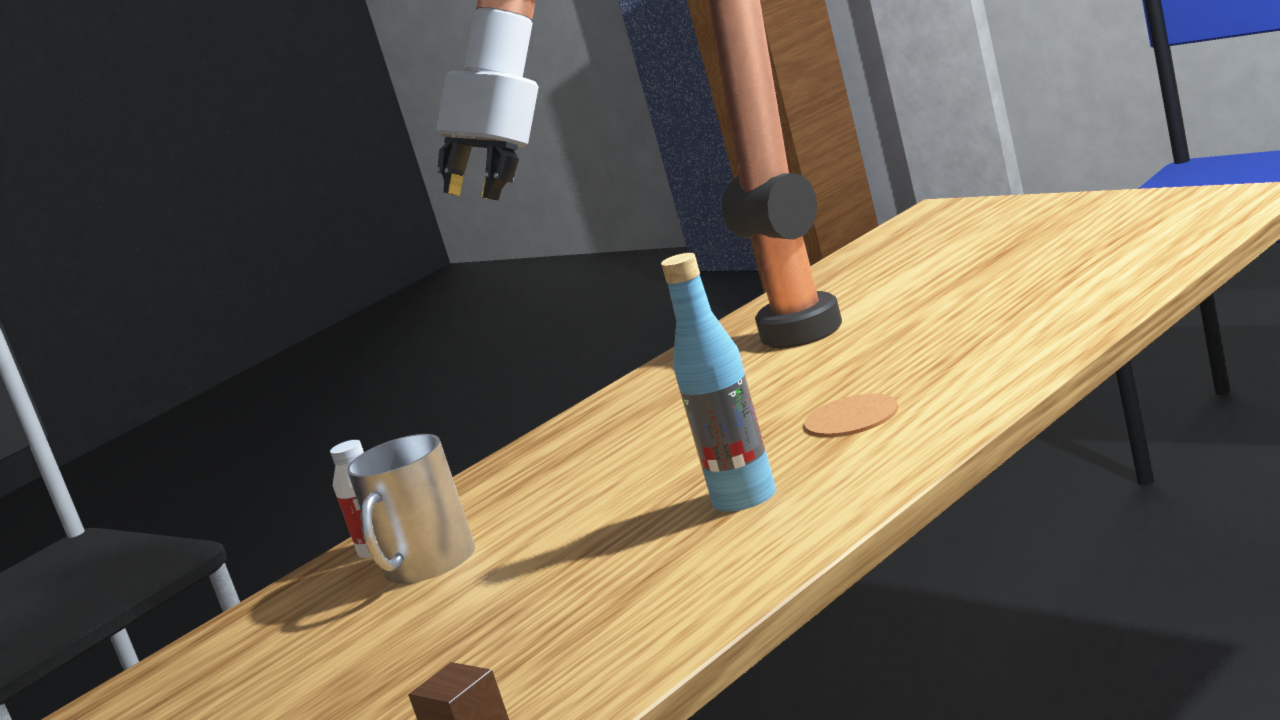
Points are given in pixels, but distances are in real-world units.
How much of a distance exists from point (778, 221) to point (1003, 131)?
2608mm

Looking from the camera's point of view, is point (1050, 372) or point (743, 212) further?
point (743, 212)

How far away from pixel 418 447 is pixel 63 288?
12.070 ft

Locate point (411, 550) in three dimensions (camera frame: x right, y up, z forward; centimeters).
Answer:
(-21.0, -17.5, 148.3)

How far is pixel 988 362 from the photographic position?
1.621 m

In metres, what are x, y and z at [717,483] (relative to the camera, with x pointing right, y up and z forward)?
(0.069, -0.110, 1.444)

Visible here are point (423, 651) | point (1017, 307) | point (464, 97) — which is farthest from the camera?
point (1017, 307)

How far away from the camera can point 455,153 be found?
63.42 inches

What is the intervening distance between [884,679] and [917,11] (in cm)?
230.6

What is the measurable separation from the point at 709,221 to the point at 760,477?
3.424 m

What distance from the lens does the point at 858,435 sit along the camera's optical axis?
1534 mm

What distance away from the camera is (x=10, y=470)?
4743mm

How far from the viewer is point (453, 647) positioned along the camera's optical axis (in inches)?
52.83

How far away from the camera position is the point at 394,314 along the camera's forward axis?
18.126 ft

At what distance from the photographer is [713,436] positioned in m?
1.425

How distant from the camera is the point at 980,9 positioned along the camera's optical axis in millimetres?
4139

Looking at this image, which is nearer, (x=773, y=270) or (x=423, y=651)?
(x=423, y=651)
